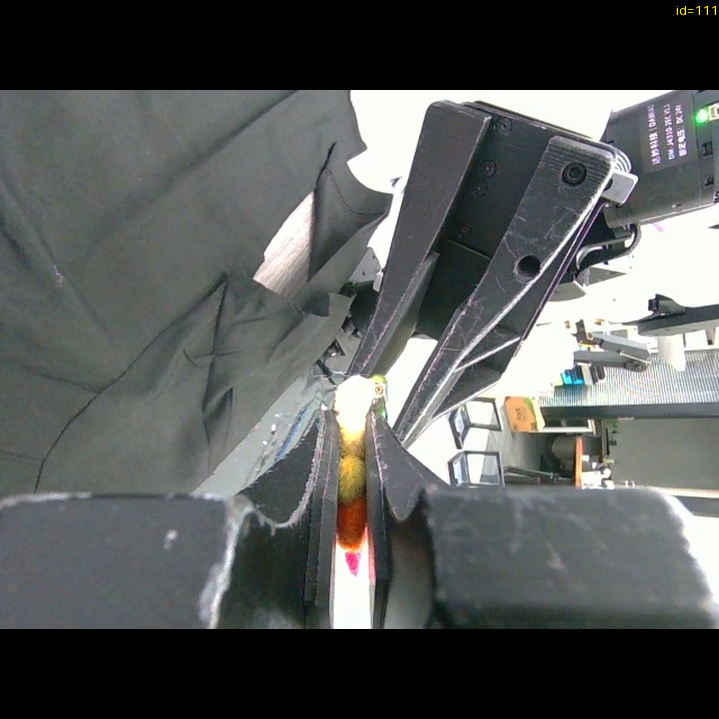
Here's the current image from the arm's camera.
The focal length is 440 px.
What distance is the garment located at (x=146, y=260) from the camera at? Close to 12.0 inches.
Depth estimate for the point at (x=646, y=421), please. It's 172.1 inches away.
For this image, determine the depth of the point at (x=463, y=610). I'd say 1.1 inches.
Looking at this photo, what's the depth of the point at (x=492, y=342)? That's 7.1 inches.
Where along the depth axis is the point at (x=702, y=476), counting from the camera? It's 157.7 inches away.
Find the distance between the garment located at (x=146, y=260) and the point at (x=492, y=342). Roughly 9.6 inches in a straight line.
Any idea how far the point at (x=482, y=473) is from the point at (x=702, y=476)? Close to 171.7 inches.
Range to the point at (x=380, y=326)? 6.3 inches from the camera.
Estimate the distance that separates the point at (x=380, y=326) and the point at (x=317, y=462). I get 3.0 inches.
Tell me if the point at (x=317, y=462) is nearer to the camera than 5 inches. Yes.
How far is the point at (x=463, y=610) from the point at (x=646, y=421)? roughly 205.9 inches
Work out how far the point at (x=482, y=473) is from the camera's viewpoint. I'd estimate 33.9 inches.
